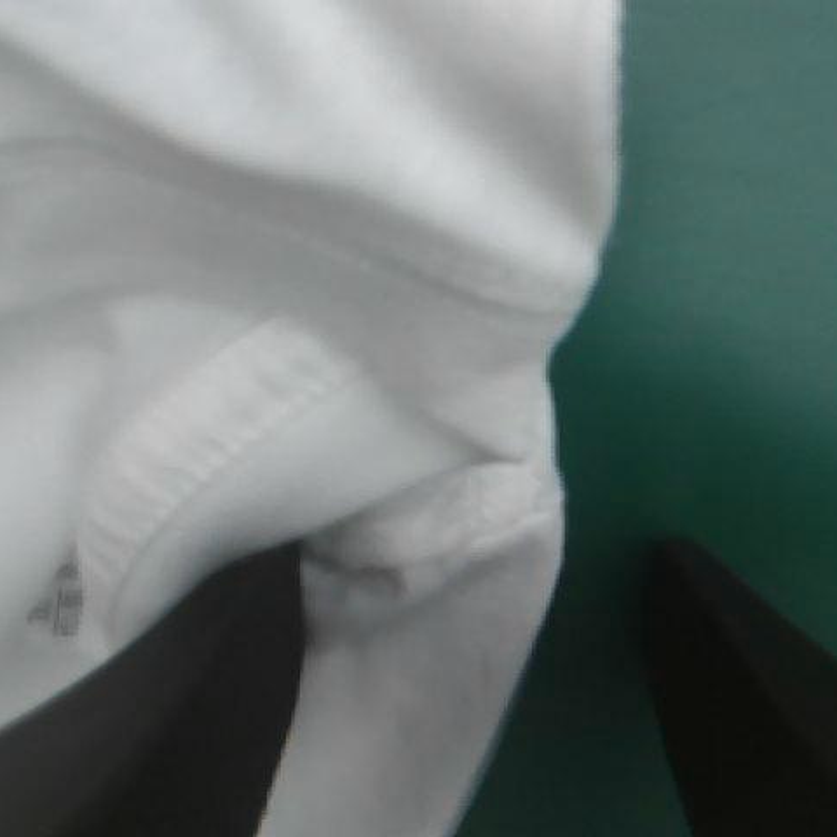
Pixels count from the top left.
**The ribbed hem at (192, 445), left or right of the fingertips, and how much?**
35 millimetres to the left

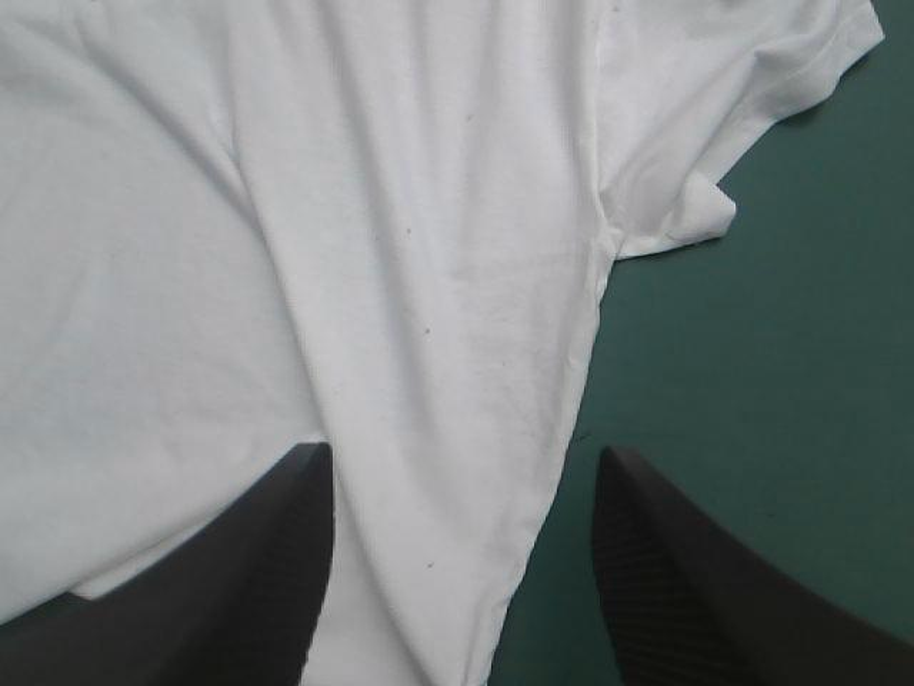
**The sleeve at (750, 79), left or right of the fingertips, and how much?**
151 millimetres to the right

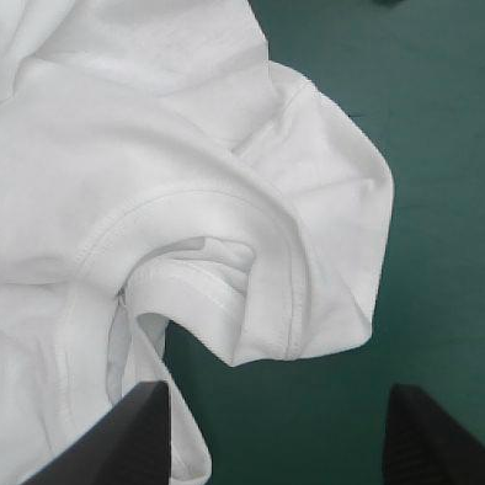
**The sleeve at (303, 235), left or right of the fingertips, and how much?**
11 millimetres to the right

